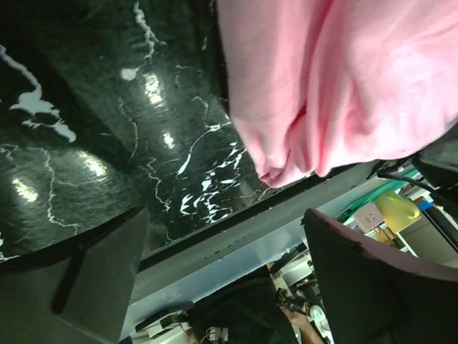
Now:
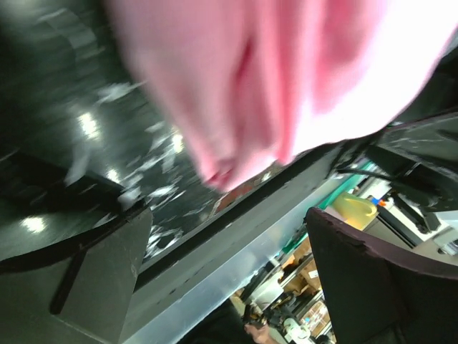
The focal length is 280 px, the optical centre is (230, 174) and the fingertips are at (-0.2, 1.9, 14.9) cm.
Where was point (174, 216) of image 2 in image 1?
[231, 198]
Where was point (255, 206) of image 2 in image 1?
[295, 195]
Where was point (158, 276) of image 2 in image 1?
[209, 239]
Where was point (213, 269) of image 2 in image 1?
[251, 241]
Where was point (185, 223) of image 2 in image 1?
[237, 203]
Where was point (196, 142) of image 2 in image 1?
[257, 156]
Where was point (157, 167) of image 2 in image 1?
[229, 166]
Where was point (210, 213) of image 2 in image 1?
[257, 198]
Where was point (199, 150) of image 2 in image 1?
[258, 160]
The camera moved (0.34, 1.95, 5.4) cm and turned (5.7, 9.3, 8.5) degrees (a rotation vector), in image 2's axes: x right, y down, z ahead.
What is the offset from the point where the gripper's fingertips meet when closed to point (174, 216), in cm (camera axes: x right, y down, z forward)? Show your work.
Match in image 1: (231, 198)
Lens distortion: small
Without the rotation = (231, 198) rotated by (-5.7, -9.3, -8.5) degrees = (191, 230)
Parallax in x = 191 - 174 = 17 px
Pixels from centre = 191 - 230 = -39 px
Depth = (focal length * move right - pixels from centre * move ahead) / parallax = (280 * 0.34 - (-39) * 5.4) / 17 = (95.2 - (-210.6)) / 17 = 305.8 / 17 = 18.0 cm
Right of the camera = (x - centre x) * depth / focal length = (174 - 230) * 18.0 / 280 = -3.6 cm
Down from the camera = (y - centre y) * depth / focal length = (216 - 174) * 18.0 / 280 = 2.7 cm
Offset = (right, down, depth) - fingertips = (-3.6, 2.7, 18.0) - (-0.2, 1.9, 14.9) = (-3.4, 0.8, 3.1) cm
If I closed now, would that point be between the fingertips? no
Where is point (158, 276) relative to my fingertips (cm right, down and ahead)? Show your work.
Match in image 1: (209, 239)
Lens distortion: small
Without the rotation = (209, 239) rotated by (-5.7, -9.3, -8.5) degrees = (174, 277)
Parallax in x = 174 - 158 = 16 px
Pixels from centre = 174 - 230 = -56 px
Depth = (focal length * move right - pixels from centre * move ahead) / parallax = (280 * 0.34 - (-56) * 5.4) / 16 = (95.2 - (-302.4)) / 16 = 397.6 / 16 = 24.9 cm
Right of the camera = (x - centre x) * depth / focal length = (158 - 230) * 24.9 / 280 = -6.4 cm
Down from the camera = (y - centre y) * depth / focal length = (276 - 174) * 24.9 / 280 = 9.1 cm
Offset = (right, down, depth) - fingertips = (-6.4, 9.1, 24.9) - (-0.2, 1.9, 14.9) = (-6.2, 7.2, 10.0) cm
If I closed now, would that point be between the fingertips? no
